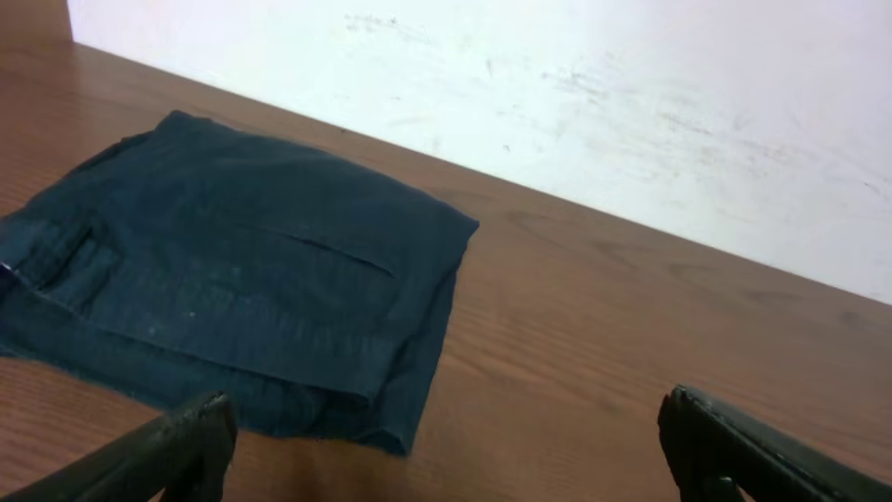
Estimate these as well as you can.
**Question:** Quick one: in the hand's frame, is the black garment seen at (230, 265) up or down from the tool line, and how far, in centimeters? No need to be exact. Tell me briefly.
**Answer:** Move 5 centimeters down.

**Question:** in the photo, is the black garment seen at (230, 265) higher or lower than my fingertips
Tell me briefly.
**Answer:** In the photo, the black garment seen at (230, 265) appears higher than the fingertips.

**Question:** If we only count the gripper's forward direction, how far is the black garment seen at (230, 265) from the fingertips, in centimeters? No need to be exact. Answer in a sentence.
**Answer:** For the fingertips to be even with the black garment seen at (230, 265), the arm must advance 17 centimeters.

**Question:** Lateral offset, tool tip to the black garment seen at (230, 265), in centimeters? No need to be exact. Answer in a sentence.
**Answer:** Laterally, the black garment seen at (230, 265) lies away from the gripper tips by 13 centimeters to the left.

